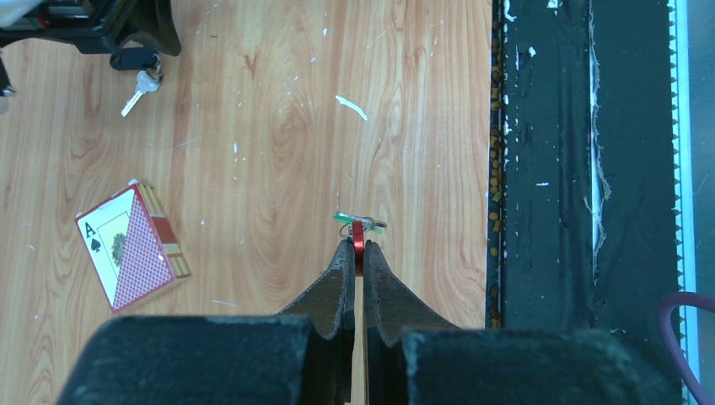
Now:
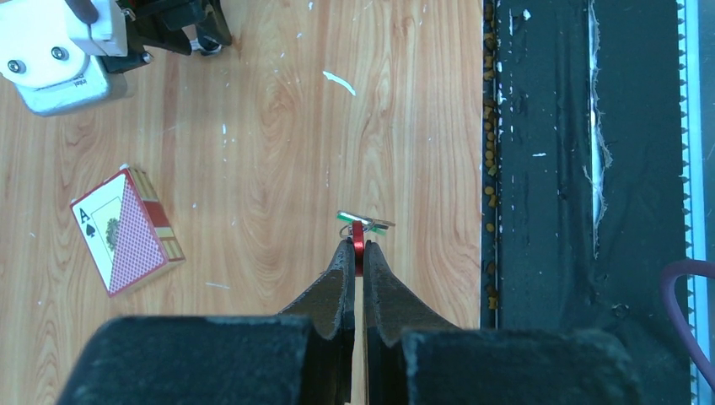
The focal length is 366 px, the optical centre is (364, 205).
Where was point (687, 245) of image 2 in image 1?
[679, 273]
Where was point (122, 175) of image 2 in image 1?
[131, 191]
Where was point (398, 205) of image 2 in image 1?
[407, 228]
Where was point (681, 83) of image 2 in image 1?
[673, 122]
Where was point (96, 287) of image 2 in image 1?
[98, 302]
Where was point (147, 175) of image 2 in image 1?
[156, 190]
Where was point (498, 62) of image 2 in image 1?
[505, 95]
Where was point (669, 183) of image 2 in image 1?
[663, 215]
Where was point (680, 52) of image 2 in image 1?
[673, 94]
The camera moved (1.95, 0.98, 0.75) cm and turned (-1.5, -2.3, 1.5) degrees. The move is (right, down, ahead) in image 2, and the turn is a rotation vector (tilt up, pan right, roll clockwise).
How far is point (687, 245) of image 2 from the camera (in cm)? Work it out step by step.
Match in image 1: (679, 273)
Lens distortion: small
With the camera's turn undone = (679, 273) rotated by (1.5, 2.3, -1.5) degrees = (706, 257)
Shift in x = 706 − 687 = 19 px
Pixels from centre = 706 − 364 = 342 px
Depth = (focal length × move right − pixels from centre × move ahead) / shift = (366 × 1.95 − 342 × 0.75) / 19 = (713.7 − 256.5) / 19 = 457.2 / 19 = 24.1 cm
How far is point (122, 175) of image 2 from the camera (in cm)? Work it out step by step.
Match in image 1: (131, 191)
Lens distortion: small
With the camera's turn undone = (131, 191) rotated by (1.5, 2.3, -1.5) degrees = (150, 188)
Shift in x = 150 − 122 = 28 px
Pixels from centre = 150 − 364 = -214 px
Depth = (focal length × move right − pixels from centre × move ahead) / shift = (366 × 1.95 − (-214) × 0.75) / 28 = (713.7 − (-160.5)) / 28 = 874.2 / 28 = 31.2 cm
